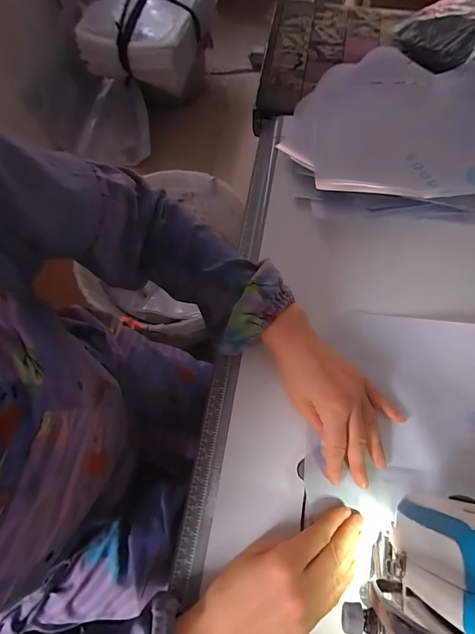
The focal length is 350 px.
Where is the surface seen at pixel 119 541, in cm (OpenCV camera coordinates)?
(-15.5, 29.9, 46.1)

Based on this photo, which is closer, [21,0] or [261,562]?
[261,562]

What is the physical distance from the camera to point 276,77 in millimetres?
592

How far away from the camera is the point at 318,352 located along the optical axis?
1.157 ft

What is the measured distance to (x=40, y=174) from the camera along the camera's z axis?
300 mm

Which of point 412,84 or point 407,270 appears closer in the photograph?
point 407,270

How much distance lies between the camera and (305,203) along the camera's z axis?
48.8 cm

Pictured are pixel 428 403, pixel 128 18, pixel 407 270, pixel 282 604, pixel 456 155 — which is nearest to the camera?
pixel 282 604

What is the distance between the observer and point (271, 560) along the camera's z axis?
0.287m

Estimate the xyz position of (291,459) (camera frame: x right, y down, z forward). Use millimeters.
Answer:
(59, 154, 363)

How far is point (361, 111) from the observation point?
1.832 ft

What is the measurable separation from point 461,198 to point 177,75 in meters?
1.259

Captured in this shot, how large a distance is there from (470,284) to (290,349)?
255 mm

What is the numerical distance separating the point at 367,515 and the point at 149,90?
1.957 metres

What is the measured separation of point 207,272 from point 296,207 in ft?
0.642

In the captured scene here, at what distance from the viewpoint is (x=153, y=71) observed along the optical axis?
136.1 cm

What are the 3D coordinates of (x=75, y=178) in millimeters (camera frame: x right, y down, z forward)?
(-140, -120, 329)

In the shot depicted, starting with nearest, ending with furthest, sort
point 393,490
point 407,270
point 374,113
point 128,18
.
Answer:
point 393,490, point 407,270, point 374,113, point 128,18

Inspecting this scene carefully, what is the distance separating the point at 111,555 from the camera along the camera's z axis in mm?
455

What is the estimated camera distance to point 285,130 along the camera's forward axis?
583 millimetres

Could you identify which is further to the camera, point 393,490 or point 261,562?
point 393,490

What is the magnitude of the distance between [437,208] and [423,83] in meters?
0.244

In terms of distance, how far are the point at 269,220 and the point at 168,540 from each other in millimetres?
457
